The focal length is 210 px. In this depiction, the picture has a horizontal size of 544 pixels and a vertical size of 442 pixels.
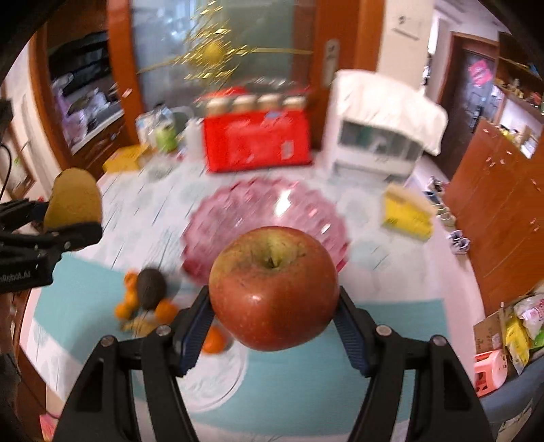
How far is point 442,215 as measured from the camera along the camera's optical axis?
1506 mm

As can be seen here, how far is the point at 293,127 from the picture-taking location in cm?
49.1

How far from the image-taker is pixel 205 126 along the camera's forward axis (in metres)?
0.457

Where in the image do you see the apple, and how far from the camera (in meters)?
(273, 288), 0.083 meters

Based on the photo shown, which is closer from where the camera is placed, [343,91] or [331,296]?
[331,296]

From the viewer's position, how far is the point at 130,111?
563mm

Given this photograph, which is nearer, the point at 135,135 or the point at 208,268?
the point at 208,268

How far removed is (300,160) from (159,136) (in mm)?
459

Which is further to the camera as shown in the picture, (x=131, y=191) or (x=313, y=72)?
(x=131, y=191)

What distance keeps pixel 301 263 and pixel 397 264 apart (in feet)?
1.253

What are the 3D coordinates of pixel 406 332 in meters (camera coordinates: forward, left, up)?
(0.286, -0.239, -0.177)

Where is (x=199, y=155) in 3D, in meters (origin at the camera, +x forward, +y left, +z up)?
(0.593, 0.230, 0.247)

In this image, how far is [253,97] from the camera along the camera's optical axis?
453 millimetres

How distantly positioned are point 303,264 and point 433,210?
1.487 feet

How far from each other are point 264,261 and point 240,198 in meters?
0.341

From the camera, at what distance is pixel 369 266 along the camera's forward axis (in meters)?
0.375

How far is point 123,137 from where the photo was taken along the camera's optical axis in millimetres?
1307

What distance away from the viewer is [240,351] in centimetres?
27.6
